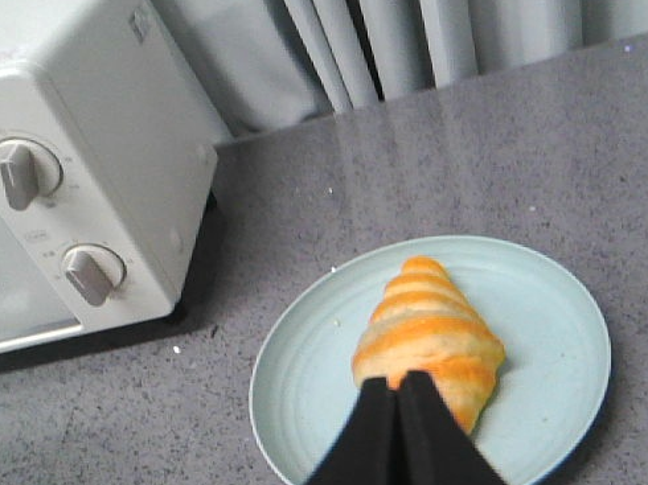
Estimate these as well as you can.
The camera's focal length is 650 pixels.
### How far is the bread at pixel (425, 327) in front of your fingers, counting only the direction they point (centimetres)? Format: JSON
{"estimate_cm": 20.3}

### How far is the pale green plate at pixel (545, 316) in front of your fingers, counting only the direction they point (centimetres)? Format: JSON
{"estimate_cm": 24.7}

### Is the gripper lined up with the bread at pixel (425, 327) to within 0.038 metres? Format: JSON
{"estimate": false}

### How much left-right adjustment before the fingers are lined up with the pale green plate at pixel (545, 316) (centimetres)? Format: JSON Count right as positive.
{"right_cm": 8.9}

